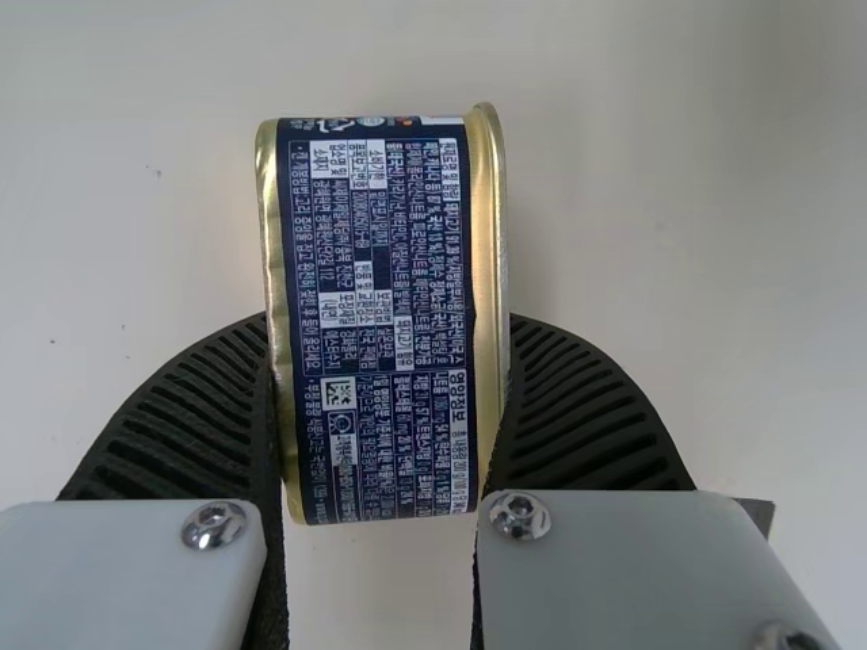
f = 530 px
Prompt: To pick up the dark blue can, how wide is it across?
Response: 4.5cm

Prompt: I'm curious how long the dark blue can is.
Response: 7.8cm

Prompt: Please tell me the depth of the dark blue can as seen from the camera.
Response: 9.9cm

